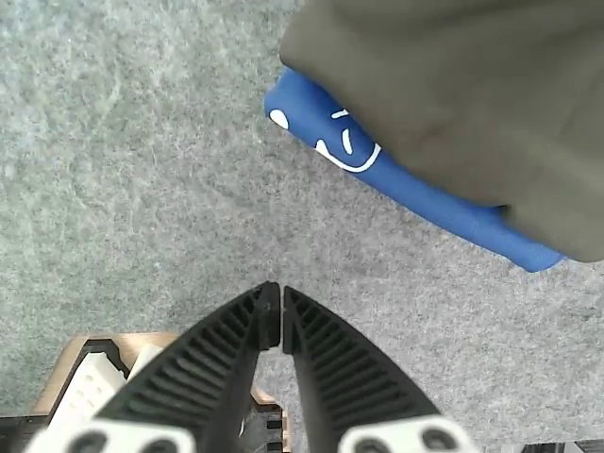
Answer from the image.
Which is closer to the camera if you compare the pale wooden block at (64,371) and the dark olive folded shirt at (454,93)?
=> The closer one is the dark olive folded shirt.
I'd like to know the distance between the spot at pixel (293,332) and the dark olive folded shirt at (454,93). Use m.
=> The distance is about 0.102 metres.
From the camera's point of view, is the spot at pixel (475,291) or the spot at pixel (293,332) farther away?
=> The spot at pixel (475,291) is more distant.
